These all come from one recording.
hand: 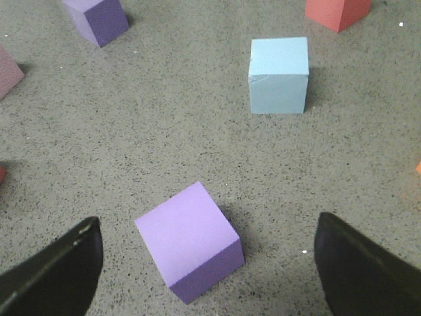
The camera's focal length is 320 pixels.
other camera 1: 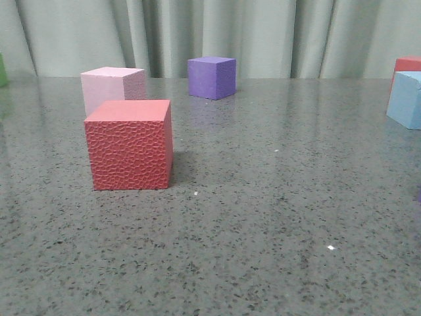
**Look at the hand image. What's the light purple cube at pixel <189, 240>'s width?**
around 0.061 m

